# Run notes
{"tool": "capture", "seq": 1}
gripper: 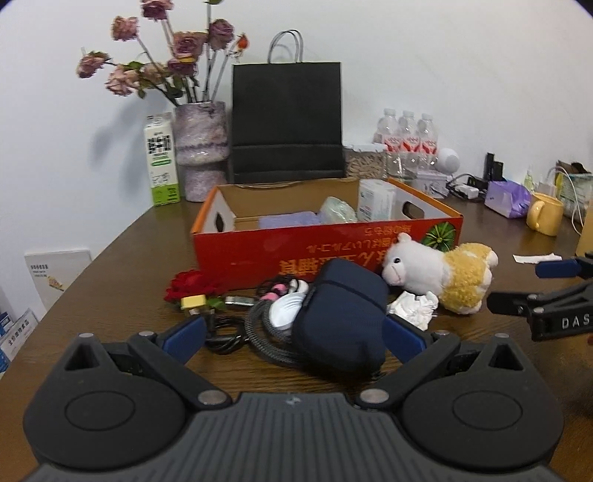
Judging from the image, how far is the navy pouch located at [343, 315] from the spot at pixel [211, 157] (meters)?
0.526

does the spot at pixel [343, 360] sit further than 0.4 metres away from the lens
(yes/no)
No

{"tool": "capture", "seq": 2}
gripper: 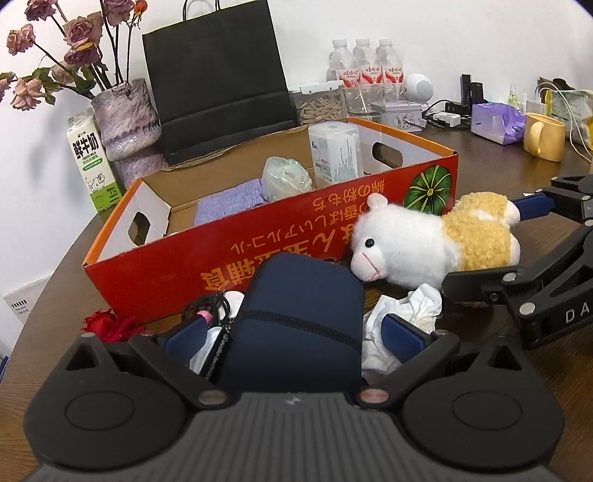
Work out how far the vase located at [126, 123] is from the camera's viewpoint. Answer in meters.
0.421

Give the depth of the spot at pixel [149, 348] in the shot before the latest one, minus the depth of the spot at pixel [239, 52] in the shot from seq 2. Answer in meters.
-0.335

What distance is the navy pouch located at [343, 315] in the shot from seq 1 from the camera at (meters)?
0.196

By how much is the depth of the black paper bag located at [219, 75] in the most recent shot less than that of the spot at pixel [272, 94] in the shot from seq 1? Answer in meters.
0.126

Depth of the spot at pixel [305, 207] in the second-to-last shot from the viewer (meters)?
0.511

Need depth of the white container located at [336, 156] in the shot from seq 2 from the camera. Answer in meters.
0.285

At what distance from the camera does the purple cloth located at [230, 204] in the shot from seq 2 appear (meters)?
0.336

